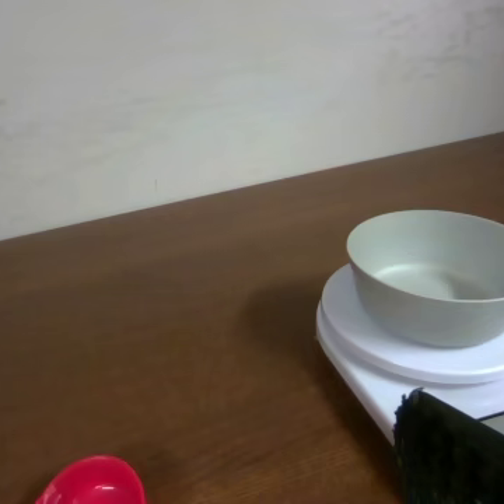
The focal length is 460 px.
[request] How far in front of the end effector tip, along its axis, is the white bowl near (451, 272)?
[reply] Roughly 23.3 cm.
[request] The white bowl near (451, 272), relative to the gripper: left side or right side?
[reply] Right!
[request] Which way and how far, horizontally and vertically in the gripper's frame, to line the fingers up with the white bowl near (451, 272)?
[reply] Right 19.8 cm, down 9.3 cm.
